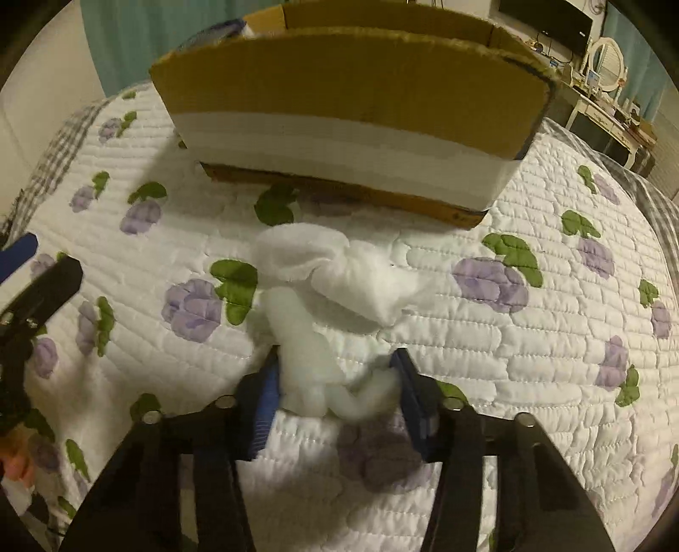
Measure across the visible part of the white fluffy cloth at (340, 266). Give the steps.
Physical size ≈ 2.9 cm
Opposite edges: (327, 297), (352, 240)
Size in the image = √((352 − 327)² + (297 − 240)²) = 62 px
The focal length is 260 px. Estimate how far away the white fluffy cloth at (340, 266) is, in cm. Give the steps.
Distance from the camera = focal length × physical size ÷ size in the image = 260 × 2.9 ÷ 62 = 12.2 cm
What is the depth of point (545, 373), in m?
0.101
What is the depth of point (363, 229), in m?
0.157
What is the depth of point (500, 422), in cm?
6.9
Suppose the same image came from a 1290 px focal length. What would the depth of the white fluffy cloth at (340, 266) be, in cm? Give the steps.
Distance from the camera = focal length × physical size ÷ size in the image = 1290 × 2.9 ÷ 62 = 60.3 cm
